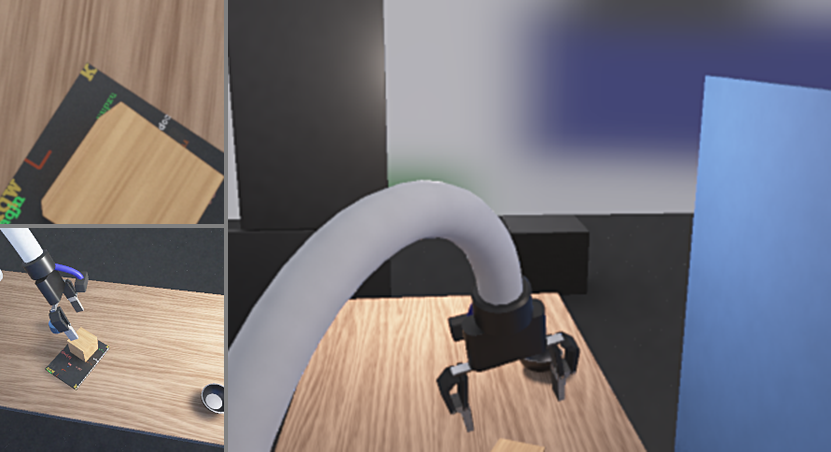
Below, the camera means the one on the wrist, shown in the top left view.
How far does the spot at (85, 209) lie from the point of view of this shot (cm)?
15.8 centimetres
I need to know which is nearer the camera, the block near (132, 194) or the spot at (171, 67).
The block near (132, 194)
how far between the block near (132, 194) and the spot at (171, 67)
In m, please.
0.118 metres
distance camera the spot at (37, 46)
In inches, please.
9.3 inches
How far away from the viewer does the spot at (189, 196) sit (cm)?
16.9 centimetres
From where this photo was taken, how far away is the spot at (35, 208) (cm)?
21.3 centimetres
